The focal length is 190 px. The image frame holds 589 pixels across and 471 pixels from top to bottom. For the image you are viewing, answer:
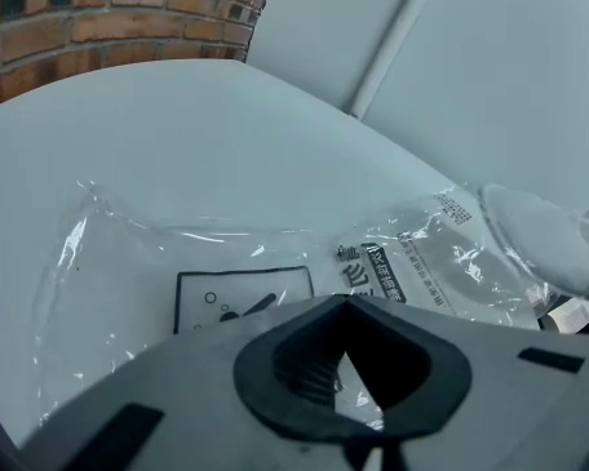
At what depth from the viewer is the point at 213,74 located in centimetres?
29.9

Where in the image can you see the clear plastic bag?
[160,253]

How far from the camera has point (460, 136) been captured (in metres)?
0.343

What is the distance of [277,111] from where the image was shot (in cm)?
26.9

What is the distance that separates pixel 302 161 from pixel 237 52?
550mm

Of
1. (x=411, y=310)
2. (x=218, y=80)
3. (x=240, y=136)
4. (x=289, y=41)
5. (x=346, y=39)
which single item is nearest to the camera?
(x=411, y=310)

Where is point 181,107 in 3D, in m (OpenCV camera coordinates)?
(-0.143, -0.143, 0.196)

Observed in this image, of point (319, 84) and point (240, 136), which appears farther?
point (319, 84)

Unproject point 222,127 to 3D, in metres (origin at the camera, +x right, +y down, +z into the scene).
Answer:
(-0.084, -0.116, 0.197)

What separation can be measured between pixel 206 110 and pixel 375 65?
40.6cm

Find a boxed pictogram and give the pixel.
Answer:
(240, 293)

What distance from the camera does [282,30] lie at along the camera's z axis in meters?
0.380

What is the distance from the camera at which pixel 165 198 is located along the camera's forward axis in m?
0.125

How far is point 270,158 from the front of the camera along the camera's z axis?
0.618ft

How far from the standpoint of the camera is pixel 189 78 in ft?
0.846

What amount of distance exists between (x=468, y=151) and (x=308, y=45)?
533mm

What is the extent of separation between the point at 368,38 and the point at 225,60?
377 millimetres

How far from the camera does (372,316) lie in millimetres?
81

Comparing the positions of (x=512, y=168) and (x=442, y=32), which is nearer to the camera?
(x=442, y=32)
